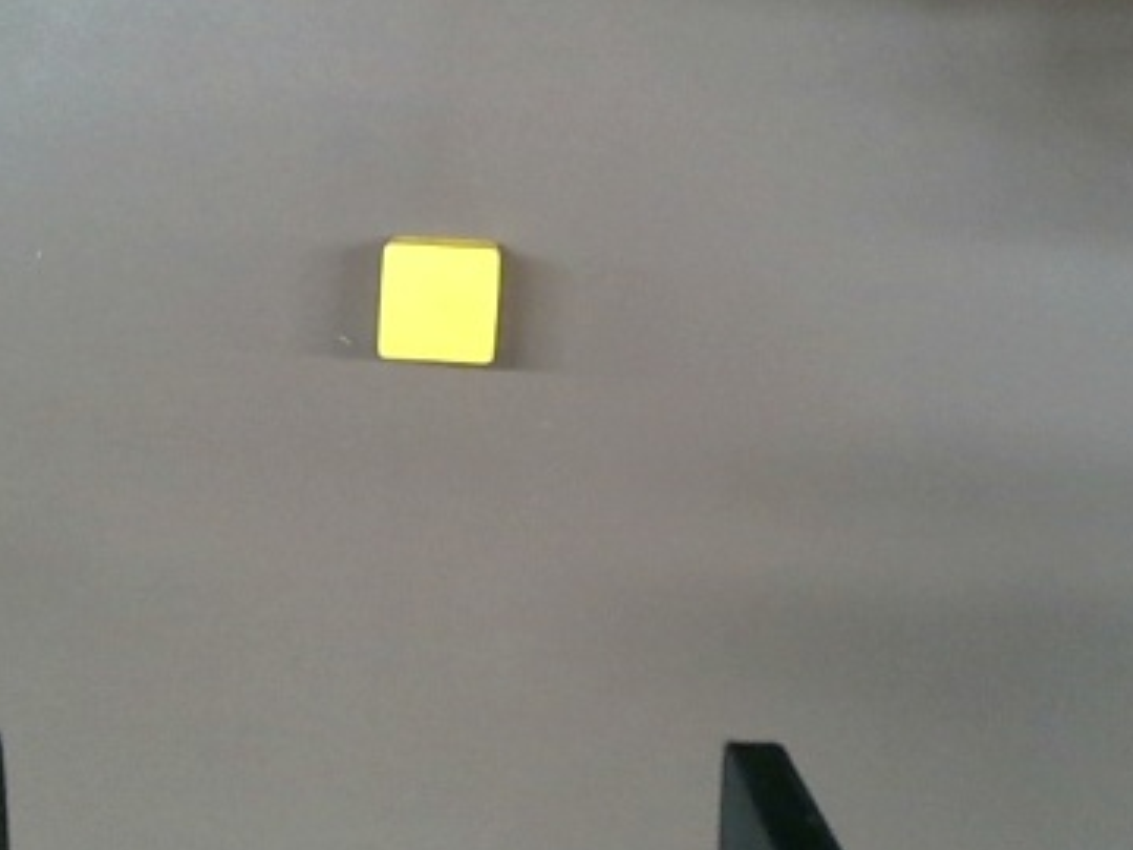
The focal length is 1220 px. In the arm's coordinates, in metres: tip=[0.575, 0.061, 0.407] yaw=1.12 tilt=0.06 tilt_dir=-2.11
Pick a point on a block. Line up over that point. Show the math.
Block: at (439, 297)
Going straight down, the gripper lands at: (471, 359)
Error right in the picture ≈ -0.012 m
Error up in the picture ≈ 0.034 m
Picture right, in the arm's axes = (cos(yaw), sin(yaw)) = (cos(1.12), sin(1.12)) = (0.436, 0.900)
Picture up, in the arm's axes = (-sin(yaw), cos(yaw)) = (-0.900, 0.436)
Move = error right × picture right + error up × picture up = -0.012 × (0.436, 0.900) + 0.034 × (-0.900, 0.436) = (-0.036, 0.004) m
Goal = tip + move = (0.575, 0.061) + (-0.036, 0.004) = (0.539, 0.065) m
Distance to move = √((-0.036)² + 0.004²) = 0.036 m
Lined up before the move (within 0.02 m)? 0.036 ≥ 0.02, so no
